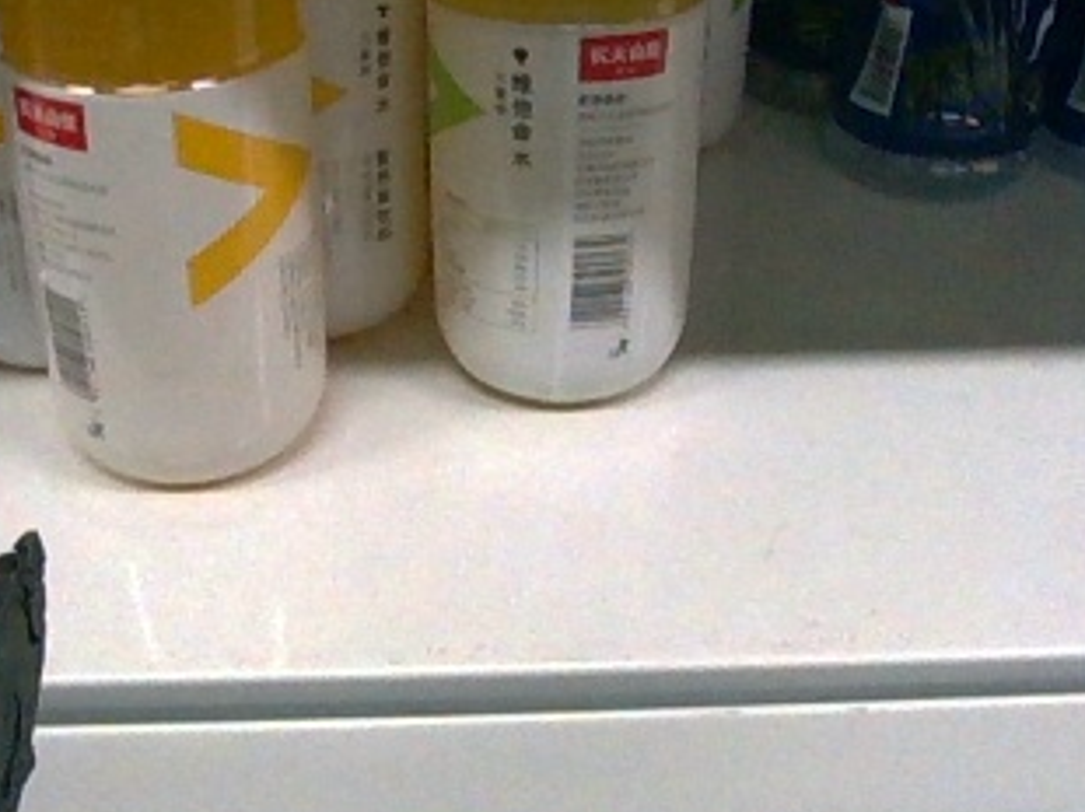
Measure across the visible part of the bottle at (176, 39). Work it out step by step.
Physical size ≈ 5.9 cm
Endpoints: (8, 59), (300, 26)
Size in pixels = √((300 − 8)² + (59 − 26)²) = 294 px
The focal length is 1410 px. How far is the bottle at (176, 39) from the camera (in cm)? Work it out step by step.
Depth = focal length × physical size / size in pixels = 1410 × 5.9 / 294 = 28.3 cm
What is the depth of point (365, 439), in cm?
34.3
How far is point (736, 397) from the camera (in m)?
0.359
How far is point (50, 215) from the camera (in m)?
0.299
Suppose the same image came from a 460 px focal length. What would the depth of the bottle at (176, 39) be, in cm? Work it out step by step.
Depth = focal length × physical size / size in pixels = 460 × 5.9 / 294 = 9.2 cm
